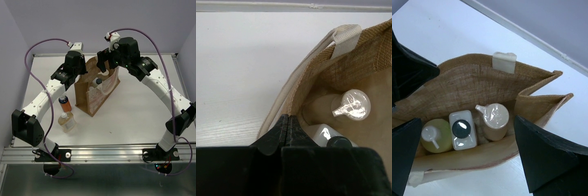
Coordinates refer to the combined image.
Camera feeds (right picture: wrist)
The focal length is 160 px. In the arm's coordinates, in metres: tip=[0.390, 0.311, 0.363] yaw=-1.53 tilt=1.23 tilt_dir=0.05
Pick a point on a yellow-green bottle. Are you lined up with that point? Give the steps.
Yellow-green bottle: at (436, 136)
Spot straight below the gripper: (473, 139)
Offset right in the image ≈ -0.071 m
Offset up in the image ≈ 0.006 m
Image right, in the arm's axes = (cos(yaw), sin(yaw)) = (cos(-1.53), sin(-1.53)) = (0.041, -0.999)
Image up, in the arm's axes = (-sin(yaw), cos(yaw)) = (0.999, 0.041)
Move = offset right * image right + offset up * image up = -0.071 * (0.041, -0.999) + 0.006 * (0.999, 0.041) = (0.003, 0.071) m
New position = tip + move = (0.390, 0.311) + (0.003, 0.071) = (0.393, 0.382) m
Distance to move = sqrt(0.003^2 + 0.071^2) = 0.071 m
Lined up (within 0.02 m)? 0.071 >= 0.02, so no
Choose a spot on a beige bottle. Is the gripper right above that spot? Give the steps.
Beige bottle: at (494, 118)
Spot straight below the gripper: (473, 139)
Offset right in the image ≈ 0.039 m
Offset up in the image ≈ 0.034 m
Image right, in the arm's axes = (cos(yaw), sin(yaw)) = (cos(-1.53), sin(-1.53)) = (0.041, -0.999)
Image up, in the arm's axes = (-sin(yaw), cos(yaw)) = (0.999, 0.041)
Move = offset right * image right + offset up * image up = 0.039 * (0.041, -0.999) + 0.034 * (0.999, 0.041) = (0.036, -0.038) m
New position = tip + move = (0.390, 0.311) + (0.036, -0.038) = (0.426, 0.273) m
Distance to move = sqrt(0.036^2 + (-0.038)^2) = 0.052 m
Lined up (within 0.02 m)? 0.052 >= 0.02, so no
